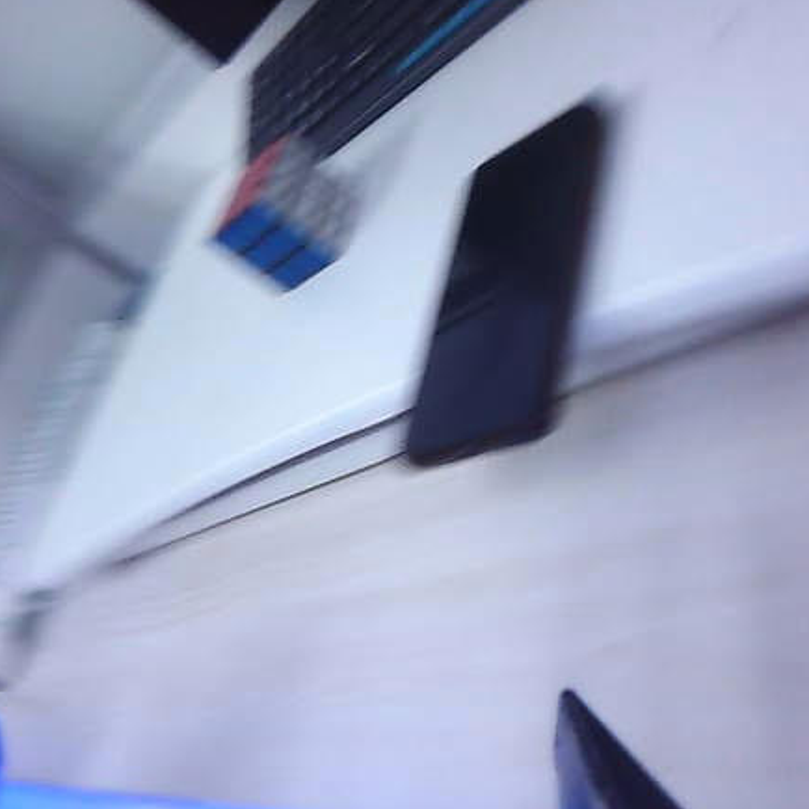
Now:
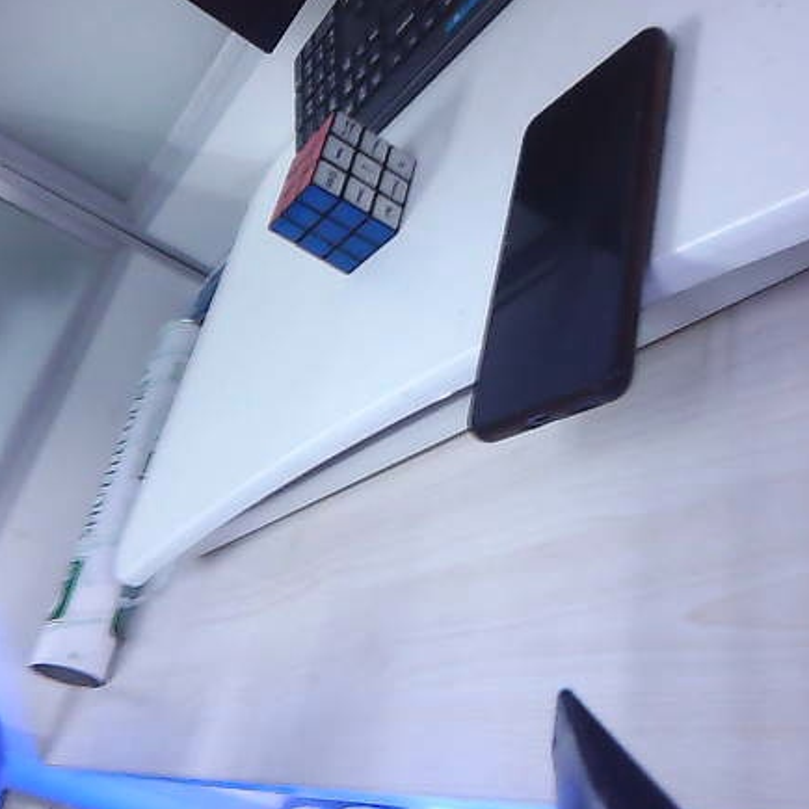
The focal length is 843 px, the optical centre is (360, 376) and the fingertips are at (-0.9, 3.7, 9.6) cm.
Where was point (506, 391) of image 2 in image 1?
[436, 422]
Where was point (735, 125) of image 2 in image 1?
[669, 192]
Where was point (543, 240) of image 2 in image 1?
[484, 276]
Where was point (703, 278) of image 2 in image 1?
[629, 334]
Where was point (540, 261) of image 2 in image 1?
[479, 294]
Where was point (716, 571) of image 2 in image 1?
[627, 608]
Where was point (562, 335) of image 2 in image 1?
[493, 373]
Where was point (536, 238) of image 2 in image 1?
[478, 273]
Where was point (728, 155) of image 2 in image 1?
[661, 220]
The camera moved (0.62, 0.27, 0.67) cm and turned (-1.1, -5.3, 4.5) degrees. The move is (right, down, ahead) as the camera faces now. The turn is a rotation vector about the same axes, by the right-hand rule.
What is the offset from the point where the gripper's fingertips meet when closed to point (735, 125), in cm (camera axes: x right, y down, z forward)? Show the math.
Same point in image 1: (669, 192)
Lens distortion: small
With the camera's turn undone = (669, 192) rotated by (1.1, 5.3, -4.5) degrees = (745, 140)
Parallax in y = 140 - 125 = 15 px
Pixels from centre = 140 - 376 = -236 px
Depth = (focal length * move down - pixels from centre * move ahead) / parallax = (843 * 0.27 - (-236) * 0.67) / 15 = (227.61 - (-158.12)) / 15 = 385.73 / 15 = 25.7 cm
Right of the camera = (x - centre x) * depth / focal length = (735 - 360) * 25.7 / 843 = 11.4 cm
Down from the camera = (y - centre y) * depth / focal length = (125 - 376) * 25.7 / 843 = -7.7 cm
From the fingertips = (right, down, depth) - fingertips = (11.4, -7.7, 25.7) - (-0.9, 3.7, 9.6) = (12.3, -11.4, 16.1) cm
Between the fingers? no
